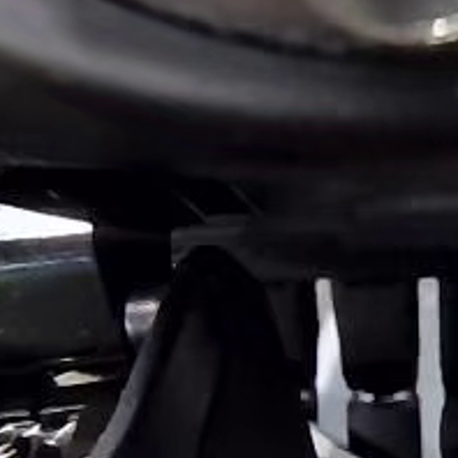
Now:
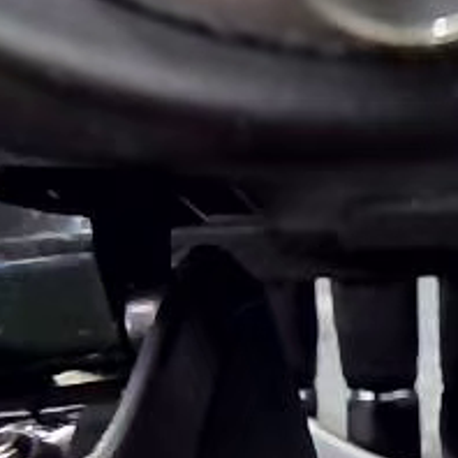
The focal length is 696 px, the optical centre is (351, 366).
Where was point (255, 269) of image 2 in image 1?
on the gripper
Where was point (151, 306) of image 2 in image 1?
on the gripper
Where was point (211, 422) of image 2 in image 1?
on the gripper
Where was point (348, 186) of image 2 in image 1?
on the gripper
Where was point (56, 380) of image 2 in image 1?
moved
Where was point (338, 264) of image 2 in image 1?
on the gripper
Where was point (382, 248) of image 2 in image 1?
on the gripper
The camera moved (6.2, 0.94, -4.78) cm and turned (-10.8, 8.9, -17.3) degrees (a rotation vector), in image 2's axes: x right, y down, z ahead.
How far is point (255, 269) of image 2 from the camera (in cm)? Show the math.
Same point in image 1: it moves with the camera, so can't triangulate
Estimated depth: about 8.5 cm
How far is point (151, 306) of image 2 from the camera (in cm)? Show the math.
Same point in image 1: it moves with the camera, so can't triangulate
Estimated depth: about 6.7 cm
